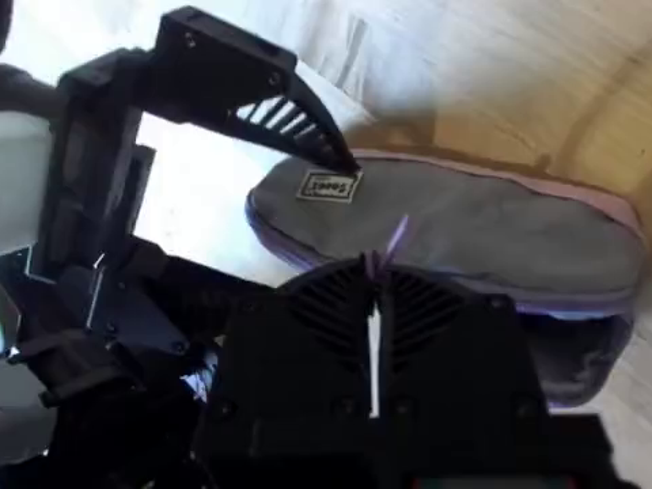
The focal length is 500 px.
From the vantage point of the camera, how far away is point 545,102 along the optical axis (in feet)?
0.83

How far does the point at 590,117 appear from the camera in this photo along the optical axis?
24.3 cm

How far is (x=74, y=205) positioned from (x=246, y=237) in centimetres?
21.0

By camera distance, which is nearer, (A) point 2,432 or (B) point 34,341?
(A) point 2,432

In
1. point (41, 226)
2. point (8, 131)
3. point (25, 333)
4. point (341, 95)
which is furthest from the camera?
point (25, 333)

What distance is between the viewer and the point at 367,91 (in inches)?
12.55

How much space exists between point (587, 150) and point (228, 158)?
27.5 cm

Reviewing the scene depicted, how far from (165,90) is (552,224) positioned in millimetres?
183

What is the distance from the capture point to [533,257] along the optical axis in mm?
212

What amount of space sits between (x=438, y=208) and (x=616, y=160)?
94 millimetres

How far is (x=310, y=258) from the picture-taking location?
0.25m

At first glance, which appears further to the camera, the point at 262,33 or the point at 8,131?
the point at 262,33

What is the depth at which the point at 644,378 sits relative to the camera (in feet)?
0.86

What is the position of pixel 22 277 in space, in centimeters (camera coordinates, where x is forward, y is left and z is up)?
(68.7, 39.4, -4.3)

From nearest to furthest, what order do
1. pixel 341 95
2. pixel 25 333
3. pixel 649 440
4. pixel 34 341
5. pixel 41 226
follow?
pixel 41 226 < pixel 649 440 < pixel 341 95 < pixel 34 341 < pixel 25 333

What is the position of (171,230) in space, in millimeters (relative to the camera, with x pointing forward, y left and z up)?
(496, 148, 14)

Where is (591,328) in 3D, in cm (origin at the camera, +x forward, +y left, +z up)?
(22.7, -12.6, -4.0)

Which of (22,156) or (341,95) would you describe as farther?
(341,95)

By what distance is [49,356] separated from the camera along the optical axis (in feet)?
1.41

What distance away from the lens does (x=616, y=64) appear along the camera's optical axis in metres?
0.23

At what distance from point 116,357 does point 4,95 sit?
294 millimetres

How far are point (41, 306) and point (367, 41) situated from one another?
0.58 metres

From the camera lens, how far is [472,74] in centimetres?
27.4
